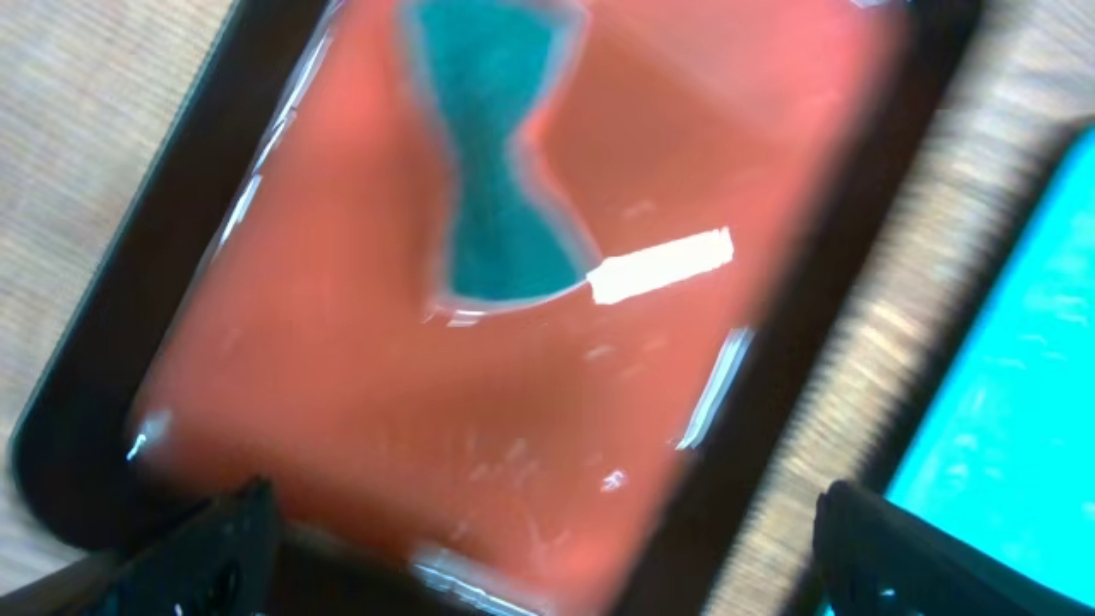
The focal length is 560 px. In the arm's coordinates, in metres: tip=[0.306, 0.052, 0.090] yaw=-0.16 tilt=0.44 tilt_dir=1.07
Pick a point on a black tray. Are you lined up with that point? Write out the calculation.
Black tray: at (89, 497)
Going straight down, the gripper lands at: (502, 397)
Error right in the image ≈ -0.113 m
Error up in the image ≈ -0.021 m
Image right, in the arm's axes = (cos(yaw), sin(yaw)) = (cos(-0.16), sin(-0.16)) = (0.987, -0.159)
Image up, in the arm's axes = (-sin(yaw), cos(yaw)) = (0.159, 0.987)
Move = error right × image right + error up × image up = -0.113 × (0.987, -0.159) + (-0.021) × (0.159, 0.987) = (-0.115, -0.003) m
Target = tip + move = (0.306, 0.052) + (-0.115, -0.003) = (0.191, 0.049) m
Length of the move = √((-0.115)² + (-0.003)²) = 0.115 m
Lined up (within 0.02 m)? 0.115 ≥ 0.02, so no
